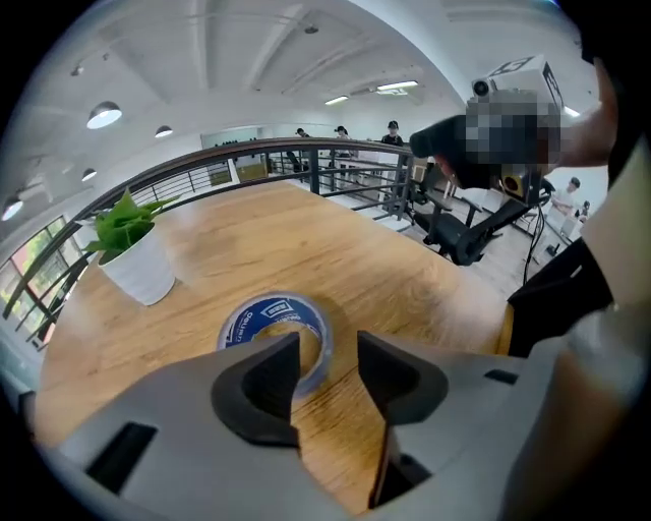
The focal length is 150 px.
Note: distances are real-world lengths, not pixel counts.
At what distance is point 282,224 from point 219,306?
0.755 feet

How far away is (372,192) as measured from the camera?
2289 millimetres

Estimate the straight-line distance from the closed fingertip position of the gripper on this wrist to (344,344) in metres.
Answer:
0.047

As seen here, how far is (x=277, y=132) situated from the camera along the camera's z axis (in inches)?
173.74

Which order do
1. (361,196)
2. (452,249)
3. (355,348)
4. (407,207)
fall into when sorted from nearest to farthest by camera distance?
(355,348) < (452,249) < (407,207) < (361,196)

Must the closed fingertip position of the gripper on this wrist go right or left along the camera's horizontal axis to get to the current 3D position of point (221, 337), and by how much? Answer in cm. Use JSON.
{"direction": "left", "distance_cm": 9.4}

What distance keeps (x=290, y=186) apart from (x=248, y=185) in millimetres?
325

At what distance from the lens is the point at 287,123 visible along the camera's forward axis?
14.311ft

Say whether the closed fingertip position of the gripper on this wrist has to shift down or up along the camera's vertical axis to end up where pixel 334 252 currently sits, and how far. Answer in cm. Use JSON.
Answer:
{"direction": "up", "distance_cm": 6.3}

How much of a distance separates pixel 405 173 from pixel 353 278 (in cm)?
201.2

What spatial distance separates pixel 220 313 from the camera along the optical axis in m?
0.160

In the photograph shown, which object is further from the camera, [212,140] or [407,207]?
[212,140]

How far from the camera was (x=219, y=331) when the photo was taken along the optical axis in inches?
5.63

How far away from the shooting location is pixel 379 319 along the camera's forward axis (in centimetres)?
16.5

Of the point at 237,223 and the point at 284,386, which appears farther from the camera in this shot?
the point at 237,223

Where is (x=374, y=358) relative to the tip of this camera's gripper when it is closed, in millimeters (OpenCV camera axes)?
(19, 3, -35)

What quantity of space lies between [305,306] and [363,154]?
286.0 cm

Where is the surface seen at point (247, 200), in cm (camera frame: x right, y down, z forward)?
(-28.9, -20.9, 50.6)

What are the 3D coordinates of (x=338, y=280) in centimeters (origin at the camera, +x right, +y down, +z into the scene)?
(1.6, 3.1, 21.2)

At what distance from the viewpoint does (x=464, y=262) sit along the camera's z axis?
90.5cm

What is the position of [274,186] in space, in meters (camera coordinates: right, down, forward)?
(-0.250, -0.339, 0.669)

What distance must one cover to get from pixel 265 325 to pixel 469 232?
1273mm

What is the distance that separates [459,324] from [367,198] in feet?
7.924

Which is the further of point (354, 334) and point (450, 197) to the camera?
point (450, 197)

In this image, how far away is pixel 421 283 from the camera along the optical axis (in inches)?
8.16

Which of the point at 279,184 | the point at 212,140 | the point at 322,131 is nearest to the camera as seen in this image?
the point at 279,184

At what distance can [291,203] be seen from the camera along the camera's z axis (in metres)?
0.470
